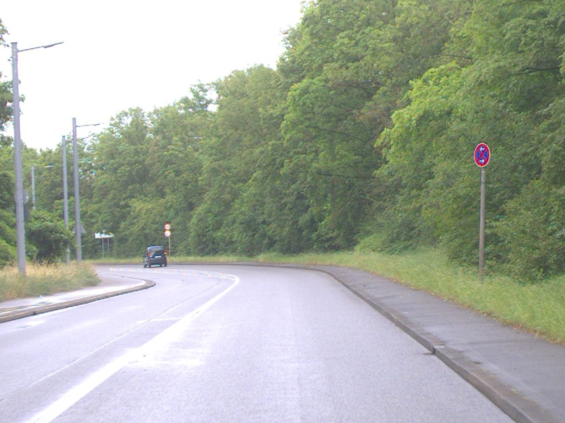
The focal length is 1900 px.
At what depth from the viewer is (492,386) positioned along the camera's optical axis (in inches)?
691

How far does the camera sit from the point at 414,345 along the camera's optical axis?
2474 centimetres

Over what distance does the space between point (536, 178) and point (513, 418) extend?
31746mm

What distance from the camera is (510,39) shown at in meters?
50.6

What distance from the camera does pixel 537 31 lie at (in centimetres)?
4412

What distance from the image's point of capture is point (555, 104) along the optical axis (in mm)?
45355

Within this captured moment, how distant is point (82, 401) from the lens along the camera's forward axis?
56.8ft

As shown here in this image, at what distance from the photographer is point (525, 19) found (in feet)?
146

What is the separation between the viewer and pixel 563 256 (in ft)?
138

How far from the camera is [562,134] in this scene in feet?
143

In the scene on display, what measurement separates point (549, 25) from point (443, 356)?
2305 cm

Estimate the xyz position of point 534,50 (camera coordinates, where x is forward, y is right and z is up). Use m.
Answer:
(50.35, 6.68, 4.24)

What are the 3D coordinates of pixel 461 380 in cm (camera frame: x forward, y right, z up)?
(1867, 176, -166)

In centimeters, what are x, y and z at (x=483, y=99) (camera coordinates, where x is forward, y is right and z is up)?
(5245, 555, 308)
